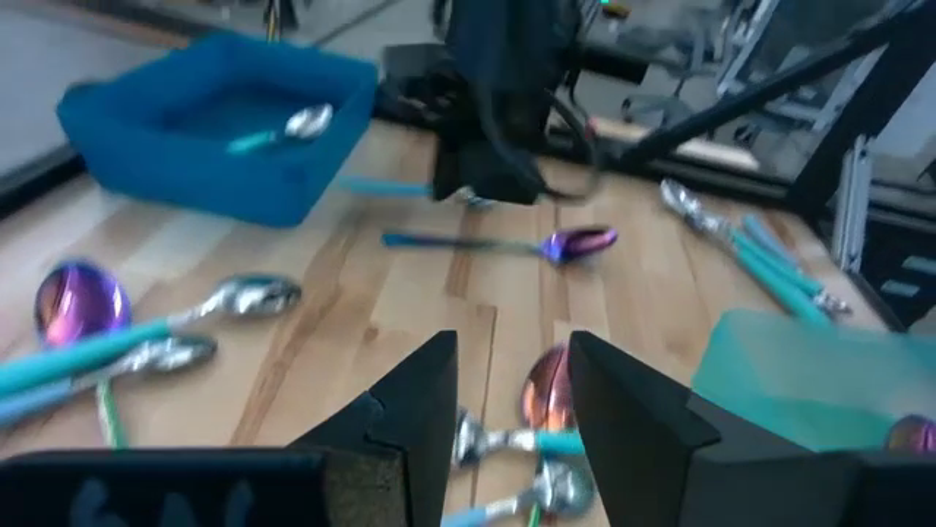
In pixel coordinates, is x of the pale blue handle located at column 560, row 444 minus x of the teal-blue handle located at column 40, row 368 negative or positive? Positive
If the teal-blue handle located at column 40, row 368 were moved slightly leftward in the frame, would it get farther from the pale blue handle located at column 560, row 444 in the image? Yes
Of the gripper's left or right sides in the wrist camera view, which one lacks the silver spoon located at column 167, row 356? Right
